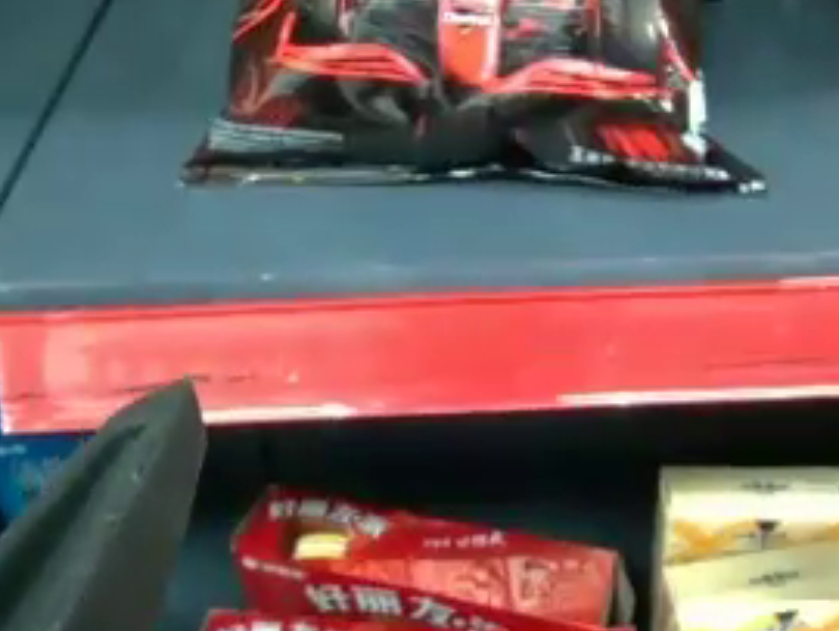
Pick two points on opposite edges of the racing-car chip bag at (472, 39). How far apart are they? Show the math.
Actual span: about 15.7 cm
Edge pixels: (233, 35), (696, 43)
Span in pixels = sqrt((696 - 233)^2 + (43 - 35)^2) = 463 px
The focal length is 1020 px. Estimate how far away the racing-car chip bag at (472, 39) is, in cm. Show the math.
Distance = focal length * actual span / span in pixels = 1020 * 15.7 / 463 = 34.6 cm
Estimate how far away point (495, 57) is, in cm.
32.0
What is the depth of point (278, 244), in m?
0.34
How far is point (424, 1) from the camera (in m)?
0.32
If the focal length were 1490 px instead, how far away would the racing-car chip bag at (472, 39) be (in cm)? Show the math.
Distance = focal length * actual span / span in pixels = 1490 * 15.7 / 463 = 50.5 cm
